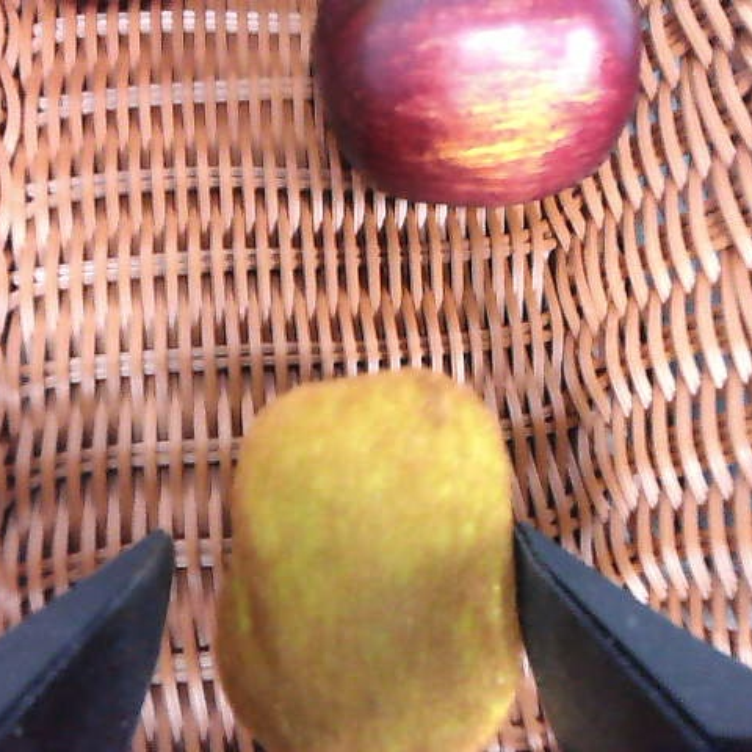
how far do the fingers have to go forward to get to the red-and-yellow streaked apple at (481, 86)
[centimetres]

Roughly 3.5 centimetres ahead of the tips.

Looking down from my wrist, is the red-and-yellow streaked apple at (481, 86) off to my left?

no

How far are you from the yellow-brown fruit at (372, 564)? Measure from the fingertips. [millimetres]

The fingertips are 14 millimetres from the yellow-brown fruit at (372, 564).

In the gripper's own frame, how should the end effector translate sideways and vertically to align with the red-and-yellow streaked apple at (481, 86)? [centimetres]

Aligning the claw with the red-and-yellow streaked apple at (481, 86) in the gripper's frame takes 2.4 centimetres right and 7.5 centimetres up.

